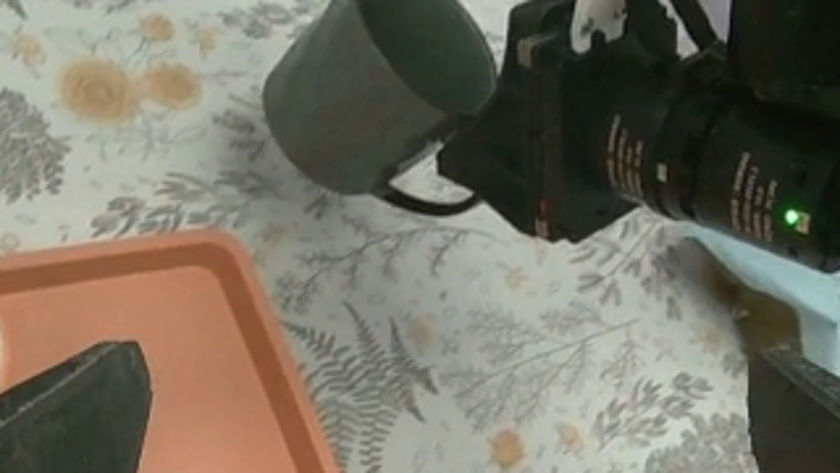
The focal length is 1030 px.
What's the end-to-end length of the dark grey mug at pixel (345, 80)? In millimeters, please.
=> ~116 mm
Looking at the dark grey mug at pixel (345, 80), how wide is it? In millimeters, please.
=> ~80 mm
